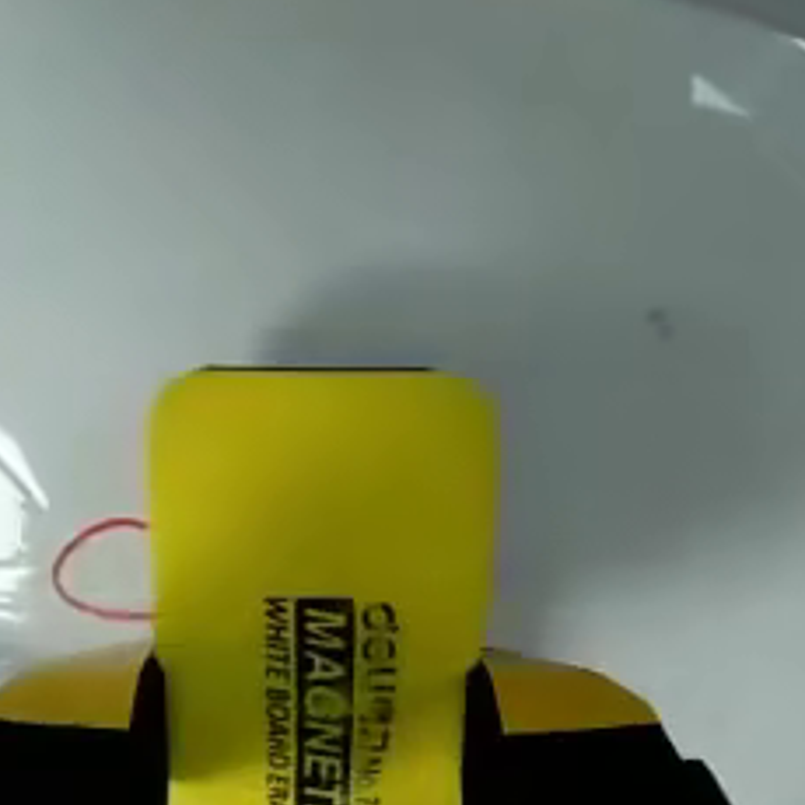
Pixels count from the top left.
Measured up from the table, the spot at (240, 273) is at 0.000 m.
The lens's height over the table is 0.147 m.
